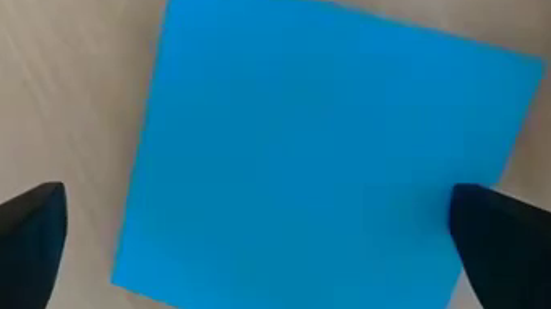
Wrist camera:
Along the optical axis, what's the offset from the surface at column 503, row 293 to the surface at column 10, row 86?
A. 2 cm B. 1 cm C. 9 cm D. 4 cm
A. 2 cm
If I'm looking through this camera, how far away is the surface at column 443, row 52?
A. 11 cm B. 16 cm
A. 11 cm
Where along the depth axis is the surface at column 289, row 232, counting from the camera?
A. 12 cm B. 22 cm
A. 12 cm
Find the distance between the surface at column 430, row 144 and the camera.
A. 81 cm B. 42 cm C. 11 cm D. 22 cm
C. 11 cm
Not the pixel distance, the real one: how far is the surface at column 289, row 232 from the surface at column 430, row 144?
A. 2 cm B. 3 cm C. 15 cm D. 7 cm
B. 3 cm
